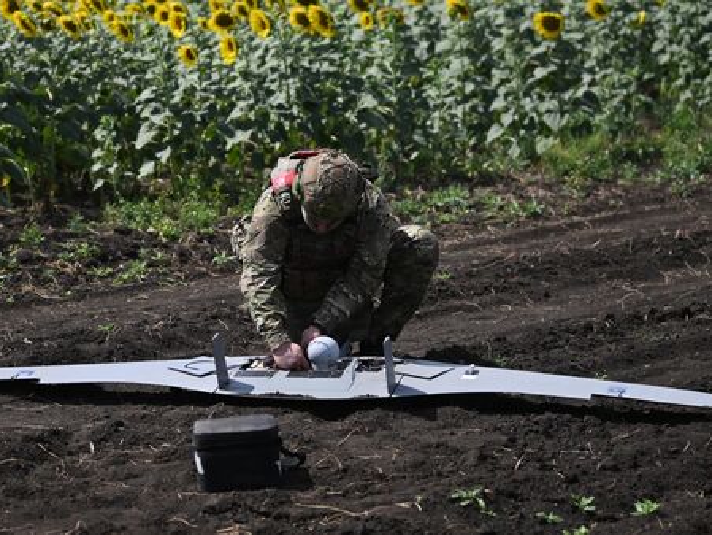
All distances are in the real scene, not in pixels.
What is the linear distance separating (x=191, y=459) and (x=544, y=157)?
7356 mm

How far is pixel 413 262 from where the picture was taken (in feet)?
25.2

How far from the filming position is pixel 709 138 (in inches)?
534

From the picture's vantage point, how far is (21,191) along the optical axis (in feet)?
40.8

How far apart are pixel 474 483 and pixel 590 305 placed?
3.31 m

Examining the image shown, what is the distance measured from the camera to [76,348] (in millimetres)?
8180

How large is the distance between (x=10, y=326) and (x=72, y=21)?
3517 millimetres

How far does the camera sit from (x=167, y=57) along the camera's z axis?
1275cm

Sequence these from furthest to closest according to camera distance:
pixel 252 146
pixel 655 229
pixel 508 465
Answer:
pixel 252 146, pixel 655 229, pixel 508 465

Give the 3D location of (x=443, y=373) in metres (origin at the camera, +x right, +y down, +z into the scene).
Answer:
(0.39, 0.47, 7.08)

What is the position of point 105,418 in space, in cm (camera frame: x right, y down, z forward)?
(-111, 67, 705)

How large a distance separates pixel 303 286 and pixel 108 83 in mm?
5091

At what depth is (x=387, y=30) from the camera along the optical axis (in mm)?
13193

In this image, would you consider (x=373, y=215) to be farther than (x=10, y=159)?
No

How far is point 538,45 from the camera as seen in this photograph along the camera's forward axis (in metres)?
13.7

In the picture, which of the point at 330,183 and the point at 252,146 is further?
the point at 252,146

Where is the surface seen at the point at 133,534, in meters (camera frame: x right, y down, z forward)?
(-0.77, 0.93, 5.53)

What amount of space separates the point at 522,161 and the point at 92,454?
726 cm

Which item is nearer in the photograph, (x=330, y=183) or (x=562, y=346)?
(x=330, y=183)

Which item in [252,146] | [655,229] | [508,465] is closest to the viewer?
[508,465]

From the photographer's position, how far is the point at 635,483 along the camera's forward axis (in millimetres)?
5919

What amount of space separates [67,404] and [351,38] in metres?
6.73

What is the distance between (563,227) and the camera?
11125 mm
